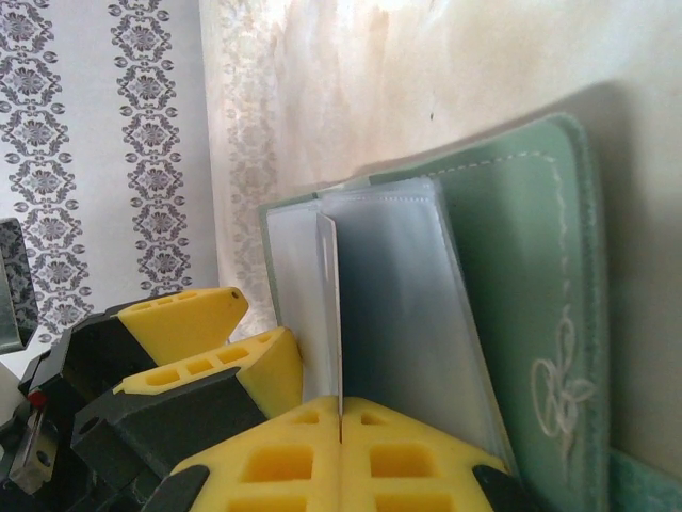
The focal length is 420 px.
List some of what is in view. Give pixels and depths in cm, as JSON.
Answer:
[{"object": "embroidered flower-like motif", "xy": [559, 379], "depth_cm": 5.7}]

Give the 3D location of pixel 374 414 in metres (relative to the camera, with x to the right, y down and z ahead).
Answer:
(0.006, 0.030, 0.081)

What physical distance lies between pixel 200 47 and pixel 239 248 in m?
0.350

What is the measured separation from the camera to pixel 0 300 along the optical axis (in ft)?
0.432

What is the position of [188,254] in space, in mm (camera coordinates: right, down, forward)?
(-222, -9, 606)

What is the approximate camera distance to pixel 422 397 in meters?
0.091

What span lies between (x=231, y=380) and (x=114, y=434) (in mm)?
35

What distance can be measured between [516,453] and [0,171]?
2.092 feet

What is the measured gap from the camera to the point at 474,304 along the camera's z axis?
7.5 centimetres

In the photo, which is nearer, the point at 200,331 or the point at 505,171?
the point at 505,171

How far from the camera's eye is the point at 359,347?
0.380ft

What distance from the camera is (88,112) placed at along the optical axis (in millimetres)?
526

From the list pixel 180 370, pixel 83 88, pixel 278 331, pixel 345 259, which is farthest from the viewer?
pixel 83 88

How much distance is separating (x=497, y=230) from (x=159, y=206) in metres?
0.586

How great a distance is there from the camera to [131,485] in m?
0.122

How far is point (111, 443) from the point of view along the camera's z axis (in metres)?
0.118

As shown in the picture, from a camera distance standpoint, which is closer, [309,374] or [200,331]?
[309,374]

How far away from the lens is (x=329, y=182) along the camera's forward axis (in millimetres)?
141
